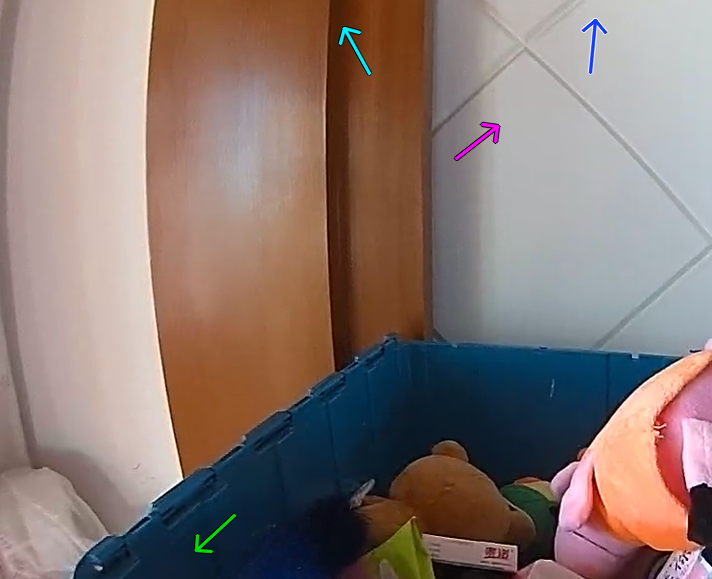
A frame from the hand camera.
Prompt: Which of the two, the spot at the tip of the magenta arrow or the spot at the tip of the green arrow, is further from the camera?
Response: The spot at the tip of the magenta arrow

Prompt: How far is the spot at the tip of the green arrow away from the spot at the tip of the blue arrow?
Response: 77.9 cm

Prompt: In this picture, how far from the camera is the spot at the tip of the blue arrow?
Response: 71.4 cm

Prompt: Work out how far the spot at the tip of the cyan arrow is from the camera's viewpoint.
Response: 68.7 cm

